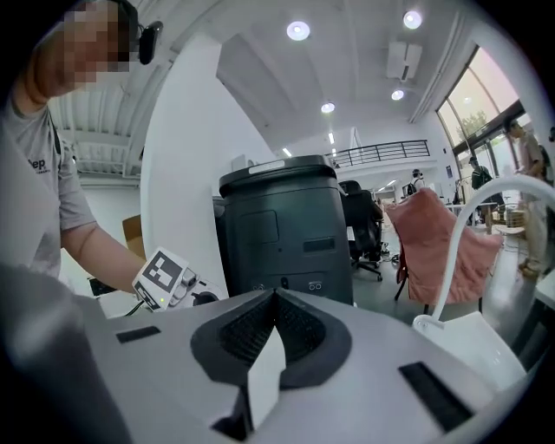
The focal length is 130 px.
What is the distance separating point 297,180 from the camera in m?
0.474

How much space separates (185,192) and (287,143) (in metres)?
6.147

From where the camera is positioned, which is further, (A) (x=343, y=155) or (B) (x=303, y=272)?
(A) (x=343, y=155)

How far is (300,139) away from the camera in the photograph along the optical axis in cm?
524.9

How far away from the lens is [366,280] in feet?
4.401

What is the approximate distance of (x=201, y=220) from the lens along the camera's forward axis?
0.452m

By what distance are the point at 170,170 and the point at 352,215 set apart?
149.8cm

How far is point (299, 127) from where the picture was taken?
4750mm

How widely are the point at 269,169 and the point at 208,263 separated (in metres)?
0.412

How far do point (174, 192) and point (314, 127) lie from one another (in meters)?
6.231

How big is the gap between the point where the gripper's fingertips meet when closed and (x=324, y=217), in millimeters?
413

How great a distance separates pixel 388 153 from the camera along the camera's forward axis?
4.042 metres

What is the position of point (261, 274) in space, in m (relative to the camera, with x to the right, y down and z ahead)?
(-0.065, 0.205, 0.509)

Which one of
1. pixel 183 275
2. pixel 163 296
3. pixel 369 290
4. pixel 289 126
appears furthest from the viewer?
pixel 289 126

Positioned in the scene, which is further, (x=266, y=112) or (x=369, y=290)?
(x=266, y=112)

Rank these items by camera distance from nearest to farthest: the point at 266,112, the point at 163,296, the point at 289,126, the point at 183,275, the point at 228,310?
the point at 228,310 < the point at 163,296 < the point at 183,275 < the point at 266,112 < the point at 289,126

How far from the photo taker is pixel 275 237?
490 mm

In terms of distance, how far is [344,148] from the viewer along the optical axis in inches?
207.42

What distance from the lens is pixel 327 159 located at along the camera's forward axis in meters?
0.422

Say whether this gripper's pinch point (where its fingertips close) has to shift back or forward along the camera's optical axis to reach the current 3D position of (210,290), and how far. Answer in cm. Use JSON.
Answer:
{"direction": "forward", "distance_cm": 12.3}

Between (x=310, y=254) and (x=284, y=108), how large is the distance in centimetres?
559.6

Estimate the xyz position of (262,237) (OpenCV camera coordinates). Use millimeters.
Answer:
(-59, 52, 502)

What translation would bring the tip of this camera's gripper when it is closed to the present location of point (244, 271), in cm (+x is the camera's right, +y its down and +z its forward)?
(-13.1, 15.2, 42.3)

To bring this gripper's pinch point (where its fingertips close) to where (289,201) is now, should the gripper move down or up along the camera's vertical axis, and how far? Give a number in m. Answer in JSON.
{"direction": "up", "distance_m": 0.136}

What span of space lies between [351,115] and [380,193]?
3.641 meters

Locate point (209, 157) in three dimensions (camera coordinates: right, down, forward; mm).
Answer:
(-296, -289, 496)

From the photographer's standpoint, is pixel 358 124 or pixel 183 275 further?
pixel 358 124
